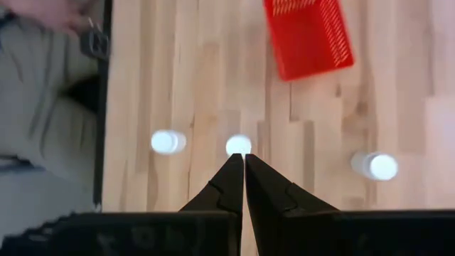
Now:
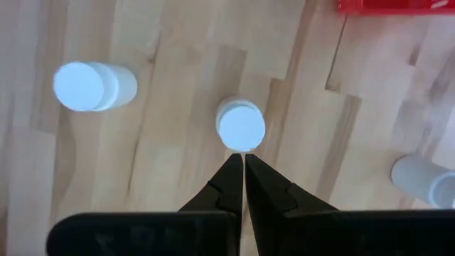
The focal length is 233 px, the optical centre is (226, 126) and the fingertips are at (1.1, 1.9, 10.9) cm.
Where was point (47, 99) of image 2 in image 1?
[142, 153]
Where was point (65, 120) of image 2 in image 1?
[152, 164]
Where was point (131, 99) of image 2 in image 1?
[183, 147]
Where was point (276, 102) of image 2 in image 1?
[263, 134]
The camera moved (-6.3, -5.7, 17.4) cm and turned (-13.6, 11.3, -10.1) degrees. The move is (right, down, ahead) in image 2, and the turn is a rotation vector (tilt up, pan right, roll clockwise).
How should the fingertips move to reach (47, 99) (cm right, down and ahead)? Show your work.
Same point in image 1: (142, 153)
Lens distortion: small
With the camera's turn undone = (142, 153) rotated by (13.6, -11.3, 10.1) degrees = (86, 76)
Parallax in x = 86 − 47 = 39 px
Pixels from centre = 86 − 226 = -140 px
Depth = (focal length × move right − pixels from centre × move ahead) ÷ parallax = (233 × (-6.3) − (-140) × 17.4) ÷ 39 = (-1467.9 − (-2436)) ÷ 39 = 968.1 ÷ 39 = 24.8 cm
Right of the camera ≈ -19.3 cm
Down from the camera ≈ -3.0 cm
From the fingertips = (right, down, depth) − fingertips = (-19.3, -3.0, 24.8) − (1.1, 1.9, 10.9) = (-20.4, -4.9, 13.9) cm
If I closed now, would that point be between the fingertips? no
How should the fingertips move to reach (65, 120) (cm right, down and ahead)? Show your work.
Same point in image 1: (152, 164)
Lens distortion: small, but there's too little parallax to triangulate reliably
Depth by eye ≈ 24.5 cm
Right of the camera ≈ -17.1 cm
Down from the camera ≈ -0.7 cm
From the fingertips = (right, down, depth) − fingertips = (-17.1, -0.7, 24.5) − (1.1, 1.9, 10.9) = (-18.2, -2.6, 13.6) cm
If I closed now, would that point be between the fingertips? no
